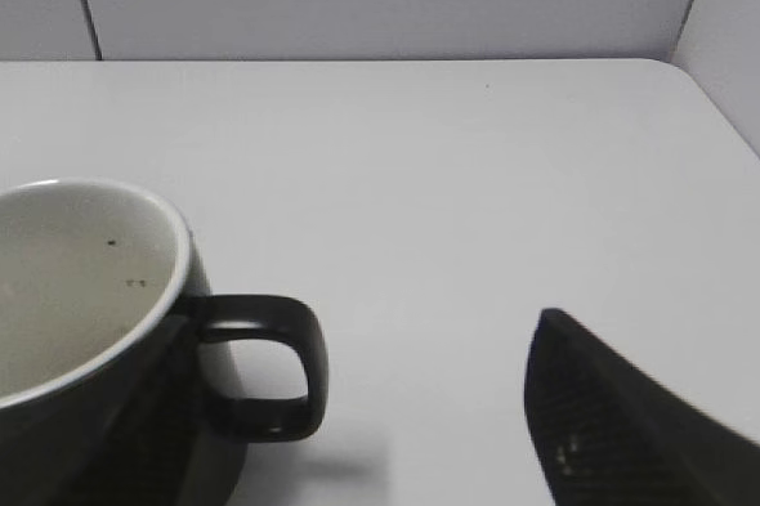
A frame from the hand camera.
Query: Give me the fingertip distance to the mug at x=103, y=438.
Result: around 5 cm
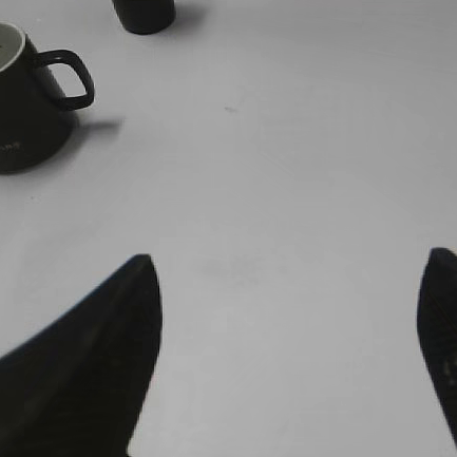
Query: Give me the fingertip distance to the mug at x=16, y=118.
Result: around 35 cm
